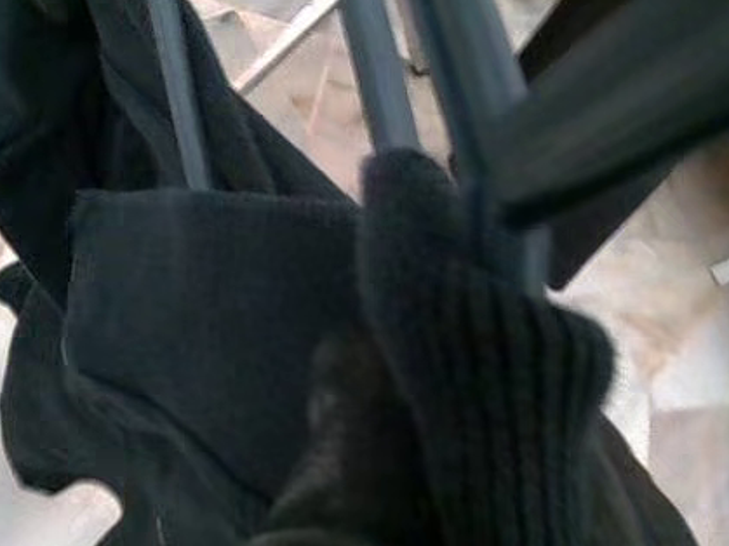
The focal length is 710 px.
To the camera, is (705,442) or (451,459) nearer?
(451,459)

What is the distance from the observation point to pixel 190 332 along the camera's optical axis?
5.19 inches

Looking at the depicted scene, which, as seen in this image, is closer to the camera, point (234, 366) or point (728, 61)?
point (728, 61)

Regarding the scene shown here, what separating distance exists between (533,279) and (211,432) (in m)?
0.079

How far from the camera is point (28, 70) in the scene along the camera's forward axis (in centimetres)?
22.4

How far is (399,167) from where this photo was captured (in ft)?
0.261

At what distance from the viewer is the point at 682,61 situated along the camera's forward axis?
0.204 feet

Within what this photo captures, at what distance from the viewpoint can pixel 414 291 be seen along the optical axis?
0.214ft

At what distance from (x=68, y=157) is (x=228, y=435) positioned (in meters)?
0.151

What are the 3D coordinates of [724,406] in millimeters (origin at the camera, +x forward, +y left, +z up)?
(1160, -592, -220)

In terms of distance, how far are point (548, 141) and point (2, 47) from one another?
205mm

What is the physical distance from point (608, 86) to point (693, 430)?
1.193 metres

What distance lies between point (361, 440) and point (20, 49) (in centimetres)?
20.7

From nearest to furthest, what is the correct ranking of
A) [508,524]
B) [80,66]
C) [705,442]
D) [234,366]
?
[508,524] → [234,366] → [80,66] → [705,442]

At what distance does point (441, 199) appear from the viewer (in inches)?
2.94

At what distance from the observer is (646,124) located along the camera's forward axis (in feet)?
0.217

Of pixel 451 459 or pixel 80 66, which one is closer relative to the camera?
pixel 451 459

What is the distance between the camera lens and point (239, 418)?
0.402 feet

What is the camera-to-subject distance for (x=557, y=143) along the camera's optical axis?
2.84 inches

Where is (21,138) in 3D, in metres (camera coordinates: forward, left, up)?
(0.232, 0.113, 0.045)

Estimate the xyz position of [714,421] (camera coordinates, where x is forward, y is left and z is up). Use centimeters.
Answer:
(114.0, -56.5, -24.1)

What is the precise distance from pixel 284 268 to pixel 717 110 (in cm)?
6.8

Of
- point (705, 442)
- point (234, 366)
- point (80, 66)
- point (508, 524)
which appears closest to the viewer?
point (508, 524)
